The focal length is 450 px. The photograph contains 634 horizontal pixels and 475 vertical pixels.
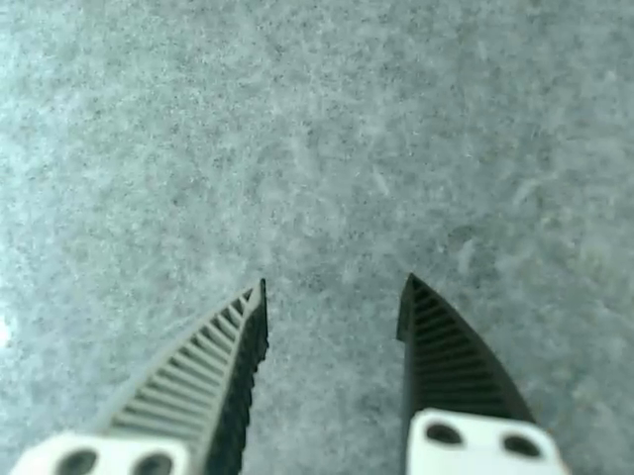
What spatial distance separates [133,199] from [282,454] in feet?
0.329

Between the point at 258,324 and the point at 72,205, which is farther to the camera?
the point at 72,205

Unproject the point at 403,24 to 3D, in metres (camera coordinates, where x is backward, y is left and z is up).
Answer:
(-0.164, -0.035, 0.076)

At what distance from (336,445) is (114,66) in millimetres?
154

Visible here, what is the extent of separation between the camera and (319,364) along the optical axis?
0.152 m

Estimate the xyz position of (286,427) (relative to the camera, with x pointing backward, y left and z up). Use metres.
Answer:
(-0.150, 0.007, -0.065)

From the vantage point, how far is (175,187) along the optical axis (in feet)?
0.517

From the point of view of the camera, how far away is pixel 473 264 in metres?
0.153

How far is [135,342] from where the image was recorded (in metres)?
0.154

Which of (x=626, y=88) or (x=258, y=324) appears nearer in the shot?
(x=258, y=324)

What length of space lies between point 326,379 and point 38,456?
0.096m

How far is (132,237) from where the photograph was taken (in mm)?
156

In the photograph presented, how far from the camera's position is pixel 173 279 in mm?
155

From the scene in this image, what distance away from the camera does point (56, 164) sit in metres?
0.160

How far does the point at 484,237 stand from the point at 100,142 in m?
0.138

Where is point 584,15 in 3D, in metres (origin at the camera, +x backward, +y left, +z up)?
(-0.161, -0.100, 0.078)

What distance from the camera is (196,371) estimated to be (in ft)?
0.304

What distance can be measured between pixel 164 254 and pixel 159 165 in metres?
0.032

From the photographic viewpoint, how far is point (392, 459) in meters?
0.149

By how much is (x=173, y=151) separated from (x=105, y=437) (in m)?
0.107

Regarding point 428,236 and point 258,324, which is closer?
point 258,324
